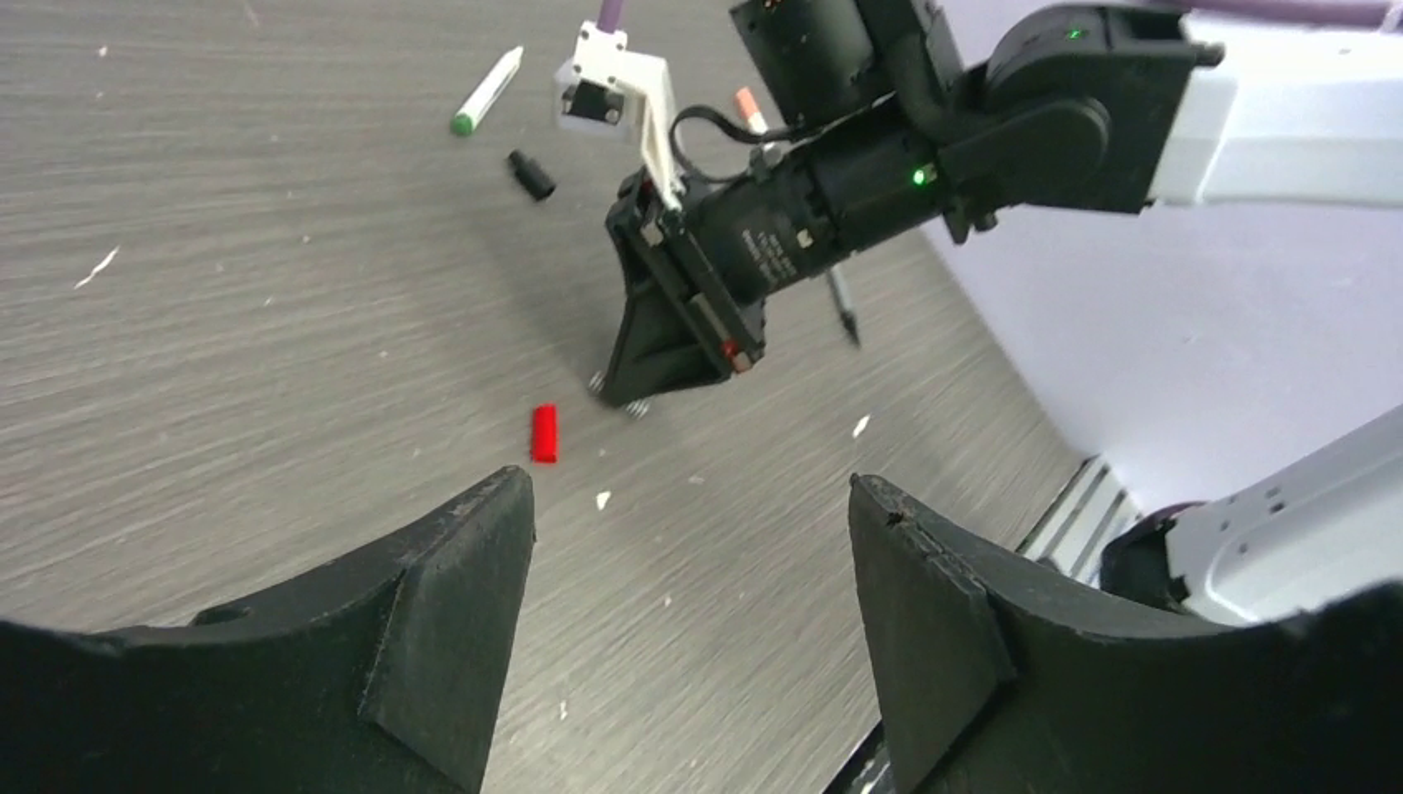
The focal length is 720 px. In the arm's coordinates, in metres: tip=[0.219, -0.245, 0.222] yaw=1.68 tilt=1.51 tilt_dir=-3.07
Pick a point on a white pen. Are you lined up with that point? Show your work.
White pen: at (488, 90)
Going straight down, the gripper lands at: (422, 693)
Offset right in the picture ≈ -0.047 m (measured in the arm's xy plane; from this camera angle, the point appears right of the landing spot)
Offset up in the picture ≈ 0.358 m
Picture right, in the arm's axes = (cos(yaw), sin(yaw)) = (cos(1.68), sin(1.68)) = (-0.109, 0.994)
Picture up, in the arm's axes = (-sin(yaw), cos(yaw)) = (-0.994, -0.109)
Move = offset right * picture right + offset up * picture up = -0.047 * (-0.109, 0.994) + 0.358 * (-0.994, -0.109) = (-0.351, -0.086) m
New position = tip + move = (0.219, -0.245) + (-0.351, -0.086) = (-0.132, -0.331) m
Length of the move = sqrt((-0.351)^2 + (-0.086)^2) = 0.361 m
Lined up (within 0.02 m)? 0.361 >= 0.02, so no
